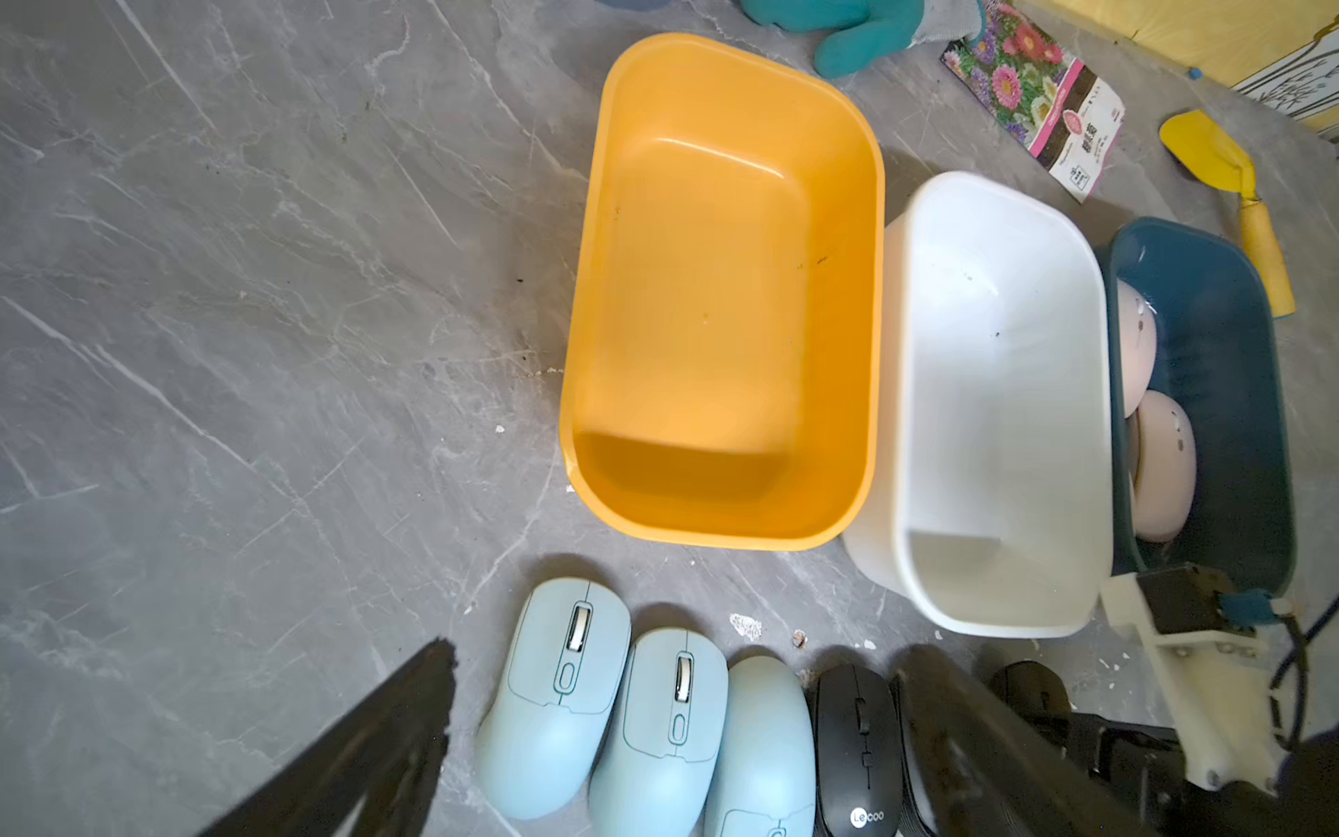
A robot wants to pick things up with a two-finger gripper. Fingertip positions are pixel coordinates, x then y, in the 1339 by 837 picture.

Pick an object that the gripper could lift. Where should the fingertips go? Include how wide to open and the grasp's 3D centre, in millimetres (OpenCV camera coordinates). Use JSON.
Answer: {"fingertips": [[543, 267], [621, 282]], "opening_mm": 40, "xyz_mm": [-47, -64, 245]}

